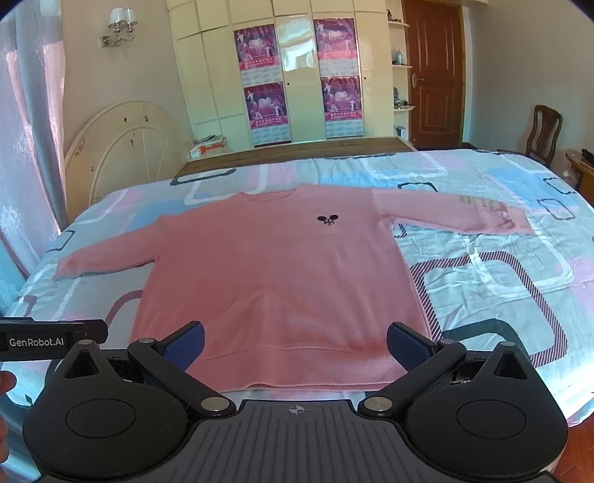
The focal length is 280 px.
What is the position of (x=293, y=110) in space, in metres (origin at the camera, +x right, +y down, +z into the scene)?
(-0.047, -1.462, 2.488)

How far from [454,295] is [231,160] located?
2.108 metres

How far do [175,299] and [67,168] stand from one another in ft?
3.604

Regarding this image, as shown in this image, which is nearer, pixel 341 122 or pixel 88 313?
pixel 88 313

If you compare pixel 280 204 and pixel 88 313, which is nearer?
pixel 88 313

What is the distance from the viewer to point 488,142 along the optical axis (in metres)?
2.641

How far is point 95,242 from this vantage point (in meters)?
0.662

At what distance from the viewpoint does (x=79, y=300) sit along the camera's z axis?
48.6 cm

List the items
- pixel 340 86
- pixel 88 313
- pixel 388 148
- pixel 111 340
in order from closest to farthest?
pixel 111 340
pixel 88 313
pixel 388 148
pixel 340 86

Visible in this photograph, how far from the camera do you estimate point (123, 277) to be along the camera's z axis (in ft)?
1.752

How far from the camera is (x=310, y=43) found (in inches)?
80.73

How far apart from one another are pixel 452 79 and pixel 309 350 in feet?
12.426

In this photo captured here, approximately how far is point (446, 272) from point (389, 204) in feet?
0.800

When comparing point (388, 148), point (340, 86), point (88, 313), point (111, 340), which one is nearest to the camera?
point (111, 340)

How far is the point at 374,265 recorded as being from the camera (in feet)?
1.559

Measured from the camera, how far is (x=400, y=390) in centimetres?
6.2

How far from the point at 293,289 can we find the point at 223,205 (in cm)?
37.5

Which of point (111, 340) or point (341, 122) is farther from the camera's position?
point (341, 122)

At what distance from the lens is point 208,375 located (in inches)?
13.42

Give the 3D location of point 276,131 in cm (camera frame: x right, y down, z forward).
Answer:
(-22.3, -128.0, 262.6)

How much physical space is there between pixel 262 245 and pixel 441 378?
1.654ft

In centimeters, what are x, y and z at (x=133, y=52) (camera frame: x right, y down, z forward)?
(-121.7, -151.1, 135.2)

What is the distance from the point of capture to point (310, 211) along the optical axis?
633 mm
